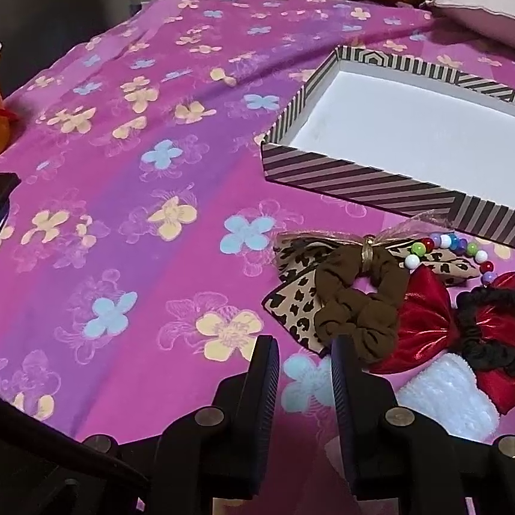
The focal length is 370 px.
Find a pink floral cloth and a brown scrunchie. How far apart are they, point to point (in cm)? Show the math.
Pink floral cloth: pixel (111, 304), depth ≈ 22.1 cm
Brown scrunchie: pixel (368, 318), depth ≈ 17.9 cm
Difference in the image plane ≈ 16.1 cm
Depth difference = 22.1 - 17.9 = 4.2 cm
Distance = √(difference in the image plane² + depth difference²) = √(16.1² + 4.2²) = 16.6 cm
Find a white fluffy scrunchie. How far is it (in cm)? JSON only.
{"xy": [444, 392], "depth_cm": 15.4}
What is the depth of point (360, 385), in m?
0.093
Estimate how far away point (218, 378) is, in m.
0.196
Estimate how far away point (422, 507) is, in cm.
5.1
